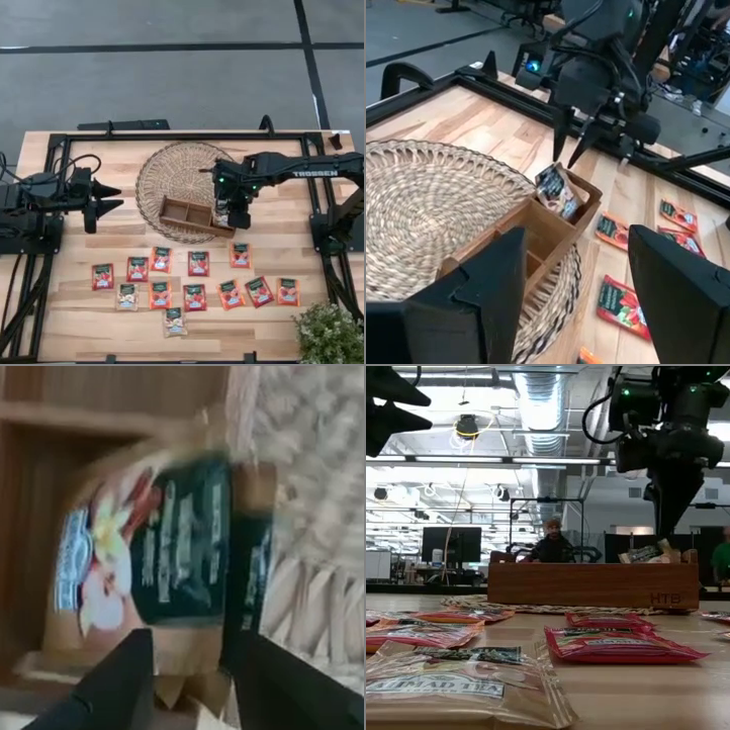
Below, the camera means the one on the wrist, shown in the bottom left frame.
The sachet at [152, 545] sits 13.2 centimetres from the camera.
The camera sees the spot at [286, 604] at a depth of 19.8 centimetres.
Along the camera's viewing axis, the spot at [19, 691] is 13.4 centimetres out.
The distance between the lens and the spot at [26, 719] is 20.6 centimetres.
